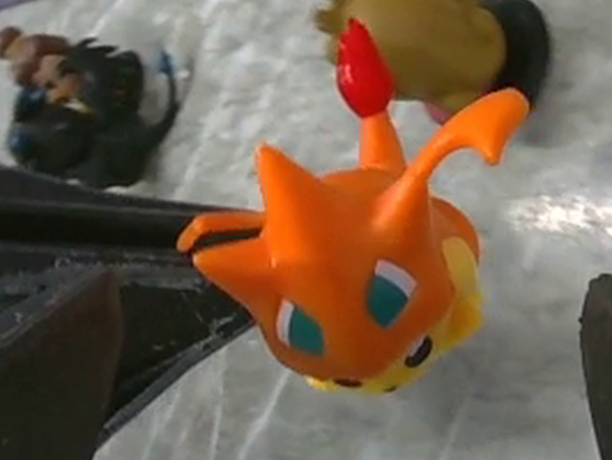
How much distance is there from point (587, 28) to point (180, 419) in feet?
0.73

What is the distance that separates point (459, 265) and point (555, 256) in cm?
7.6

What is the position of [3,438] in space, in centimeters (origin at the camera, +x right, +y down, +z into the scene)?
(-3.5, 2.4, 10.9)

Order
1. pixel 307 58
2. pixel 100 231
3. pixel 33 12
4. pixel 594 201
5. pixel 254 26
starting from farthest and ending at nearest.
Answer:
pixel 33 12
pixel 254 26
pixel 307 58
pixel 594 201
pixel 100 231

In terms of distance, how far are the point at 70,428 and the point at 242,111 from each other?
0.836ft

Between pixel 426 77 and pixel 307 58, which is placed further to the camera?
pixel 307 58

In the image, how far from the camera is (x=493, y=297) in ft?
0.86

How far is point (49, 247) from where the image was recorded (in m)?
0.19

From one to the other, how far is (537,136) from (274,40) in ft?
0.47

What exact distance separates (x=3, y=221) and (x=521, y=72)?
148 mm

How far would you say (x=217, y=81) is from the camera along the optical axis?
0.39 meters

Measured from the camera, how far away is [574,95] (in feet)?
0.82

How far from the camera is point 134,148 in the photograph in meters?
0.41

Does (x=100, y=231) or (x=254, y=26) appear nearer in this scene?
(x=100, y=231)

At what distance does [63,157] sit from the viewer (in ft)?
1.31

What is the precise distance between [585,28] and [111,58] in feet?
0.80

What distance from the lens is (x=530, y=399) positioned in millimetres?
248

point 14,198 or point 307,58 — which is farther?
point 307,58

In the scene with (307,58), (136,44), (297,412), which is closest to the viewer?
(297,412)

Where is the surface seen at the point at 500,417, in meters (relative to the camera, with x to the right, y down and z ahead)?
(0.055, 0.053, 0.254)

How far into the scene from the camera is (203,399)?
36.3cm

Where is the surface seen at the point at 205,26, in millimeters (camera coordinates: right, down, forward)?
(-44, -92, 406)

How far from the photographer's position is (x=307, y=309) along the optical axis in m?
0.16
